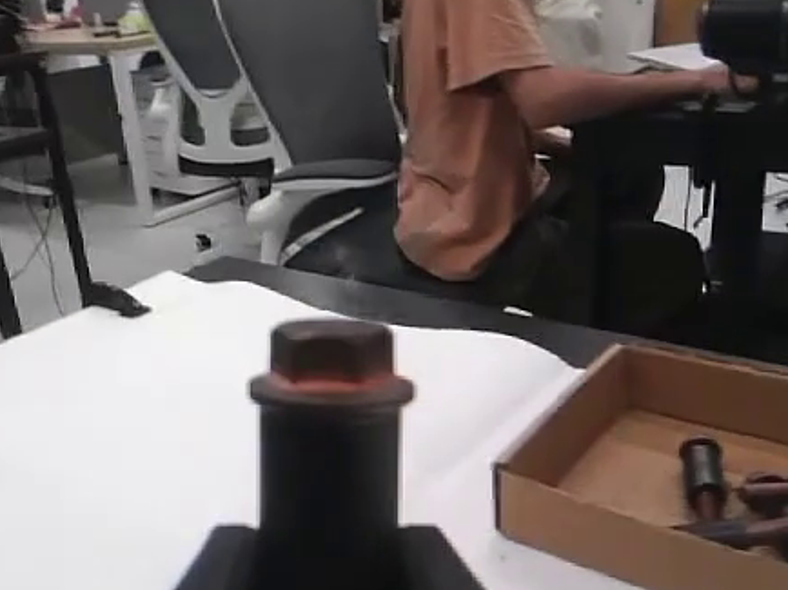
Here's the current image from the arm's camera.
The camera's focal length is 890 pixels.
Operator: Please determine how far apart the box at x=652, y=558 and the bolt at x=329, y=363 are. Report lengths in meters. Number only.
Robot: 0.317
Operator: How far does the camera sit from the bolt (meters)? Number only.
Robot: 0.110
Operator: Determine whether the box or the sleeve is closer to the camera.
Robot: sleeve
